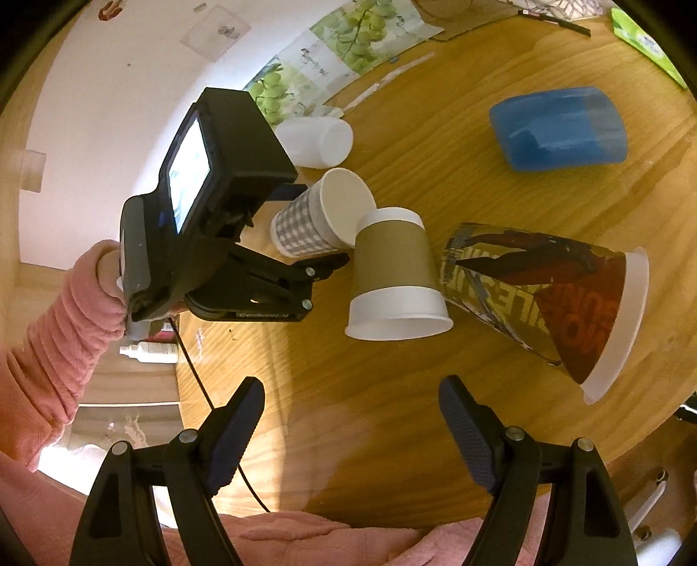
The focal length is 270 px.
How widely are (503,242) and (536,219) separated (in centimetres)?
7.6

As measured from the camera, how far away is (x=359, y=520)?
20.2 cm

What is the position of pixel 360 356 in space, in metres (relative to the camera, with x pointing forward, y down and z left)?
(0.224, 0.041, -0.007)

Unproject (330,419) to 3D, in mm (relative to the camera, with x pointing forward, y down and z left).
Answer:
(234, 103, 20)

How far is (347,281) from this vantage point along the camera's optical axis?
0.238m

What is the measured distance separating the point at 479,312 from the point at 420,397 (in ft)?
0.287

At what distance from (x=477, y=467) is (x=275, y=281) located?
0.499ft

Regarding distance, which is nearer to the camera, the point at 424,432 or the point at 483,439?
the point at 483,439

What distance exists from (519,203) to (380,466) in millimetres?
238

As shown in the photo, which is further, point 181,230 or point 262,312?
point 262,312

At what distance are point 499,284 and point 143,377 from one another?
1.897 feet

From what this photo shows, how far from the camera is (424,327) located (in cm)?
17.8

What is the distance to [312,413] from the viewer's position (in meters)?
0.246

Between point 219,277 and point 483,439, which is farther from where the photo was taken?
point 219,277

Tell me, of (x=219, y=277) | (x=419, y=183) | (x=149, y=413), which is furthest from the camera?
(x=149, y=413)

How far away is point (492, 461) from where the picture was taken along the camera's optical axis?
6.3cm

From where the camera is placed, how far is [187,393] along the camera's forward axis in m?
0.423

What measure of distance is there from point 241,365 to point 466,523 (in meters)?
0.304

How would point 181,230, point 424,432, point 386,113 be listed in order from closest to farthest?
point 181,230, point 424,432, point 386,113

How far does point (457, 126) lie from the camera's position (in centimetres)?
19.1

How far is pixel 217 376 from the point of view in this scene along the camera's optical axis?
35.6cm

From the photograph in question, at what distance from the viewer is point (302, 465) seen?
24.7cm

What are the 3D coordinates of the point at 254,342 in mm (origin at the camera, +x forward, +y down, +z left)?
(306, 43, 117)
